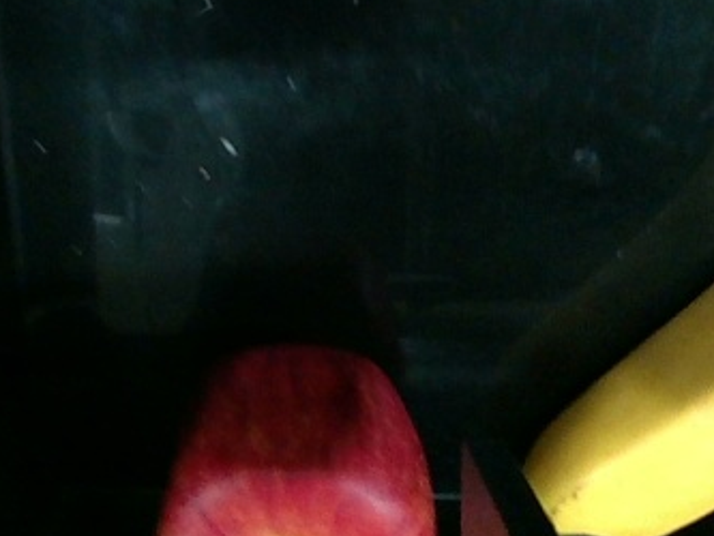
Query: Would a rightward motion of the gripper carry it toward the apple? Reply YES or NO.
Result: YES
Query: Approaching the apple: gripper up or down in frame?
Result: down
